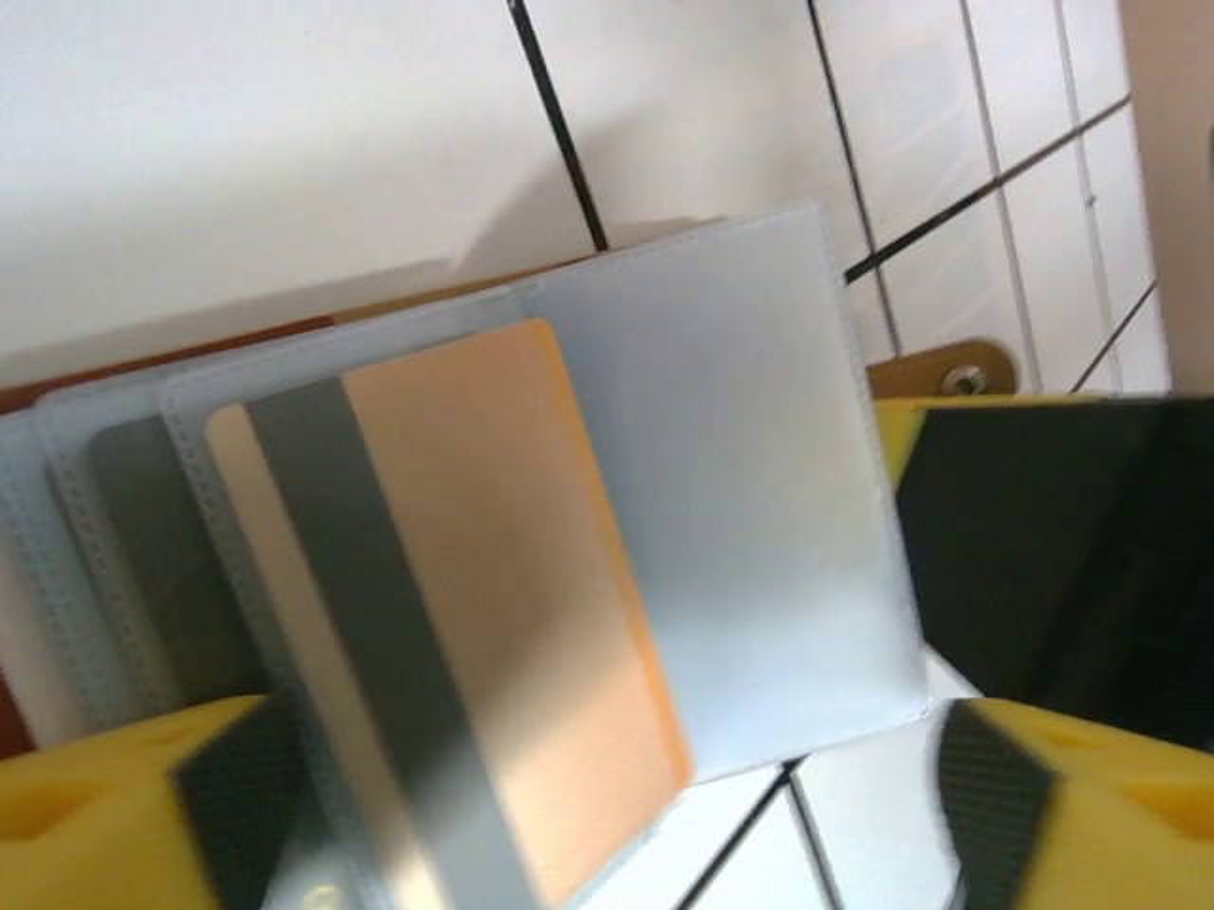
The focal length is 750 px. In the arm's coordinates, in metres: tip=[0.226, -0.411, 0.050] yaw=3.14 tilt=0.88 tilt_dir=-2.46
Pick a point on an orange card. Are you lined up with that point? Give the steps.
Orange card: pixel (494, 607)
Spot straight below the gripper: (532, 704)
Offset right in the picture ≈ -0.006 m
Offset up in the picture ≈ 0.014 m
Picture right, in the arm's axes = (cos(yaw), sin(yaw)) = (cos(3.14), sin(3.14)) = (-1.000, 0.002)
Picture up, in the arm's axes = (-sin(yaw), cos(yaw)) = (-0.002, -1.000)
Move = offset right × picture right + offset up × picture up = -0.006 × (-1.000, 0.002) + 0.014 × (-0.002, -1.000) = (0.006, -0.014) m
Target = tip + move = (0.226, -0.411) + (0.006, -0.014) = (0.232, -0.425) m
Length of the move = √(0.006² + (-0.014)²) = 0.015 m
Lined up (within 0.02 m)? 0.015 < 0.02, so yes
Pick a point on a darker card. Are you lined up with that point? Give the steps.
Darker card: pixel (152, 550)
Spot straight below the gripper: (532, 704)
Offset right in the picture ≈ -0.045 m
Offset up in the picture ≈ 0.024 m
Picture right, in the arm's axes = (cos(yaw), sin(yaw)) = (cos(3.14), sin(3.14)) = (-1.000, 0.002)
Picture up, in the arm's axes = (-sin(yaw), cos(yaw)) = (-0.002, -1.000)
Move = offset right × picture right + offset up × picture up = -0.045 × (-1.000, 0.002) + 0.024 × (-0.002, -1.000) = (0.045, -0.024) m
Target = tip + move = (0.226, -0.411) + (0.045, -0.024) = (0.271, -0.435) m
Length of the move = √(0.045² + (-0.024)²) = 0.051 m
Lined up (within 0.02 m)? 0.051 ≥ 0.02, so no
